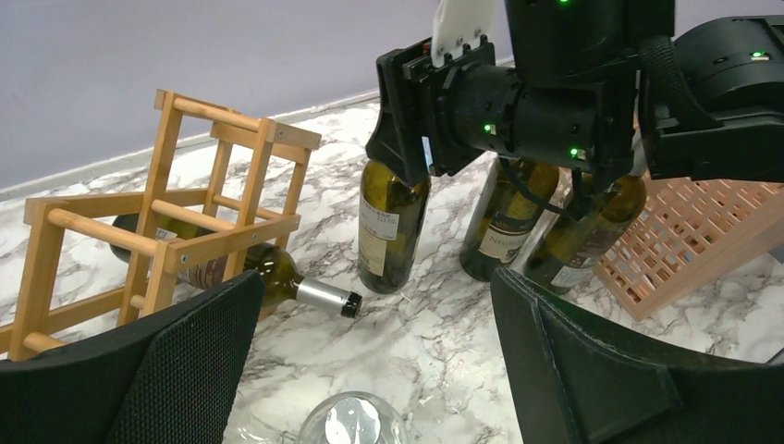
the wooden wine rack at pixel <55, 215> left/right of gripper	left
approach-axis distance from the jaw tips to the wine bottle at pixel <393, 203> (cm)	20
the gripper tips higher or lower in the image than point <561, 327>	higher
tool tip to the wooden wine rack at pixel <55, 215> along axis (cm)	12
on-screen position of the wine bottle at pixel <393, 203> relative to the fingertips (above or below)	above
